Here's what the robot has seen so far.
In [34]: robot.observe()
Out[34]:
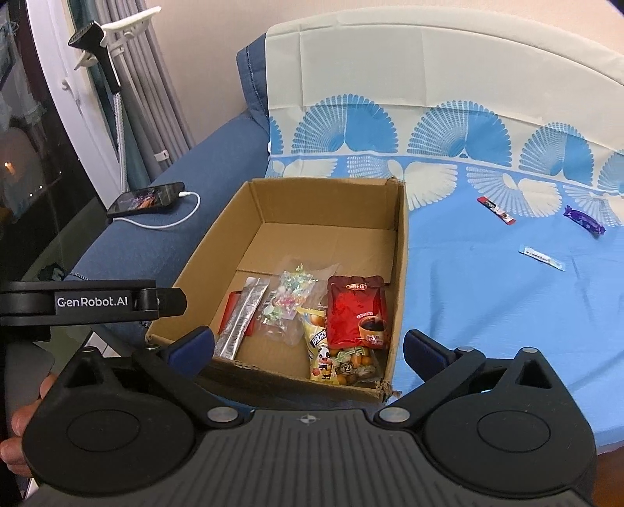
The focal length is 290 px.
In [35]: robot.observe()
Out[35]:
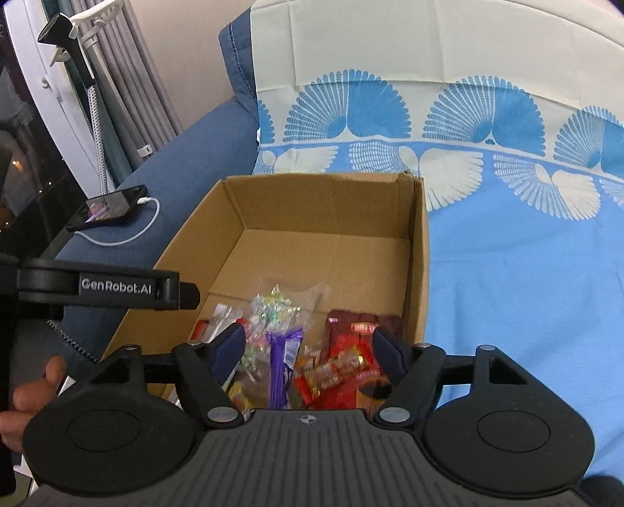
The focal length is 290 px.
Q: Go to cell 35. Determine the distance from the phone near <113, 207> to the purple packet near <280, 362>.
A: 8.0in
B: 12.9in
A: B
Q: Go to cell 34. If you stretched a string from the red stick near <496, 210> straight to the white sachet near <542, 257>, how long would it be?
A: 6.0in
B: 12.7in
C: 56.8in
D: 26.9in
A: A
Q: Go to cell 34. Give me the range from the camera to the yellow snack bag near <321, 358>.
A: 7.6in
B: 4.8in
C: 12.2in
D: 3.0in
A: C
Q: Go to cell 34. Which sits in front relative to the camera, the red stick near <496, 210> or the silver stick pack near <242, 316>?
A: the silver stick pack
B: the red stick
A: A
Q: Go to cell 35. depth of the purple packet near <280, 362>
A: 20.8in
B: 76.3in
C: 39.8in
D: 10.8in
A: D
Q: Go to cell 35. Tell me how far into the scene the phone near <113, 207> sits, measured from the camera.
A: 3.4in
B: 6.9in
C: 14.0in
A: C
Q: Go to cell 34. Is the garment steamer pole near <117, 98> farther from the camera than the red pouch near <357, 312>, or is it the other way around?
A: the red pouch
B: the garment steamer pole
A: B
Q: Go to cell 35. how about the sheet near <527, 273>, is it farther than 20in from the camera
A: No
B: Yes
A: A
